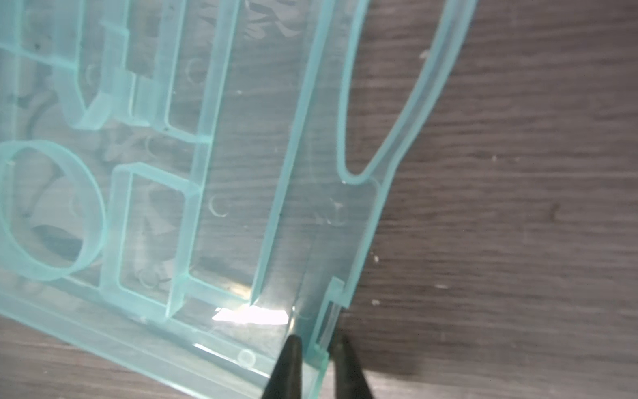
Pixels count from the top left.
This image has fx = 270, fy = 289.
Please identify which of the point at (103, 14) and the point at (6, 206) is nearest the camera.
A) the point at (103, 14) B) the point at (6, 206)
A)
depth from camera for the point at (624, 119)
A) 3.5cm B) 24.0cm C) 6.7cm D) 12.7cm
C)
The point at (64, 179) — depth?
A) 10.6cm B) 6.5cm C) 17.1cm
A)
